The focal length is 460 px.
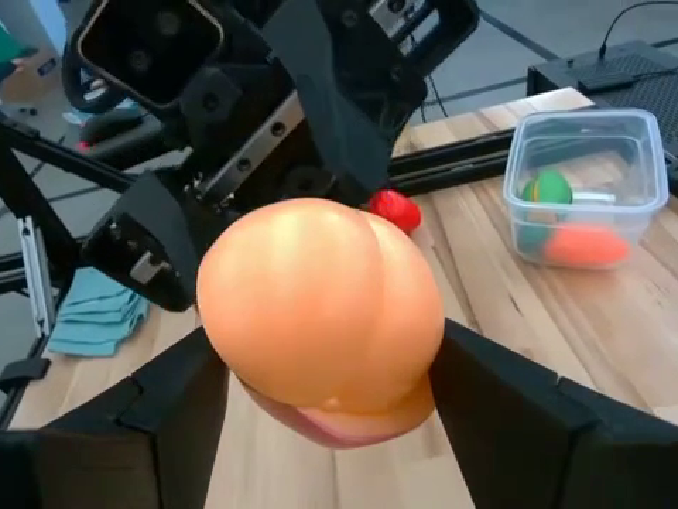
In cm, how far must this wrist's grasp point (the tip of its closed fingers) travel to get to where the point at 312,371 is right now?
2.9

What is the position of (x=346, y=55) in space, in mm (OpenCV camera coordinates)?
(2, -67, 156)

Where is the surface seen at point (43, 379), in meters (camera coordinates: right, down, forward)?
(-0.326, 0.138, 0.473)

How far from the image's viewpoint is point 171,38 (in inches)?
6.70

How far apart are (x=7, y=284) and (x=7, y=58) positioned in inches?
190.65

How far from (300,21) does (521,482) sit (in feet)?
0.446

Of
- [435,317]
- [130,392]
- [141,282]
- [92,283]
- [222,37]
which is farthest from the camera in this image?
[92,283]

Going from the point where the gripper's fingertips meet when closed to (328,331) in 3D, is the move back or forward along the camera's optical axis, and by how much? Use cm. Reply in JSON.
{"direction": "back", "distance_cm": 3.0}

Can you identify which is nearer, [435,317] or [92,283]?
[435,317]

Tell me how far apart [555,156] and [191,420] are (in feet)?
1.899

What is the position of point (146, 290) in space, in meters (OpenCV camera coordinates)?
(-0.088, 0.016, 0.202)

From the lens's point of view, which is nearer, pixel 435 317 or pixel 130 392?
pixel 130 392

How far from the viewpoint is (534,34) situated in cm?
307.3

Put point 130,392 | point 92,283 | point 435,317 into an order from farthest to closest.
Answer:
1. point 92,283
2. point 435,317
3. point 130,392

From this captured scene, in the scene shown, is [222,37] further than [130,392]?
Yes

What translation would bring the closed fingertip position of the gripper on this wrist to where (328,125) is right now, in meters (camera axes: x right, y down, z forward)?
(-0.003, -0.053, 0.011)

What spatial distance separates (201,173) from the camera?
18.7 centimetres

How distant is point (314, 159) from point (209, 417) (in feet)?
0.431

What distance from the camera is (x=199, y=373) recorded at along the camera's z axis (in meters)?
0.075

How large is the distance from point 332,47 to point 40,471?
0.135 metres

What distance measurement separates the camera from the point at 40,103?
3725 millimetres

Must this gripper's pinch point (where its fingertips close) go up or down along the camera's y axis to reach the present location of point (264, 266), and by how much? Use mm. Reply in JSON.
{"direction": "up", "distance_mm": 17}

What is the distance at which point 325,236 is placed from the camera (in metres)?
0.082

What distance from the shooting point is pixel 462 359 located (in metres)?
0.091

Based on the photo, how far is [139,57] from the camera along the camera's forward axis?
17.0 centimetres

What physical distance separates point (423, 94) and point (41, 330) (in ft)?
1.826

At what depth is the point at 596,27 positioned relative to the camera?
296.1cm
